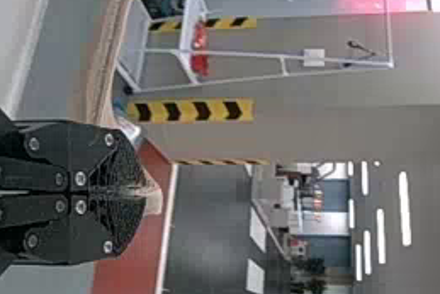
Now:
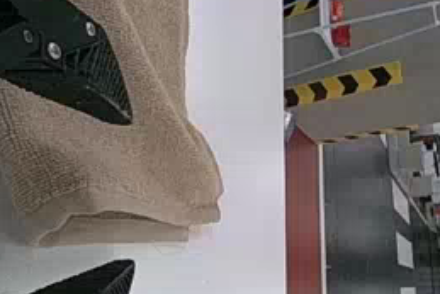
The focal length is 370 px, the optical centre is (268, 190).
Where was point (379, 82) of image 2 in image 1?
[231, 115]
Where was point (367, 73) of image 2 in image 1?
[221, 105]
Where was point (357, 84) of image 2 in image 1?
[210, 112]
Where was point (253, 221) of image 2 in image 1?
out of view
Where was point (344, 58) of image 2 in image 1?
[201, 85]
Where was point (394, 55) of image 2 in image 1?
[248, 93]
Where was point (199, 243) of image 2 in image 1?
out of view
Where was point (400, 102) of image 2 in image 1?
[250, 138]
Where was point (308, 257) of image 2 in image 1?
[142, 279]
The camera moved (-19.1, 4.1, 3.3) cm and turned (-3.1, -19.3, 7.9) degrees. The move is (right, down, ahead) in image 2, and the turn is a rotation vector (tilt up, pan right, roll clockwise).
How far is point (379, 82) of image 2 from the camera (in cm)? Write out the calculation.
In image 1: (231, 115)
Lens distortion: small
Without the rotation = (231, 115) rotated by (3.1, 19.3, -7.9) degrees = (345, 89)
Shift in x = 345 - 379 = -34 px
Pixels from centre = 345 - 268 = 77 px
Depth = (focal length * move right - pixels from centre * move ahead) / shift = (370 * (-19.1) - 77 * 3.3) / (-34) = (-7067 - 254.1) / (-34) = -7321.1 / (-34) = 215.3 cm
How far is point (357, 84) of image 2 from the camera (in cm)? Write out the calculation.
In image 1: (210, 112)
Lens distortion: small
Without the rotation = (210, 112) rotated by (3.1, 19.3, -7.9) degrees = (324, 91)
Shift in x = 324 - 357 = -33 px
Pixels from centre = 324 - 268 = 56 px
Depth = (focal length * move right - pixels from centre * move ahead) / shift = (370 * (-19.1) - 56 * 3.3) / (-33) = (-7067 - 184.8) / (-33) = -7251.8 / (-33) = 219.8 cm
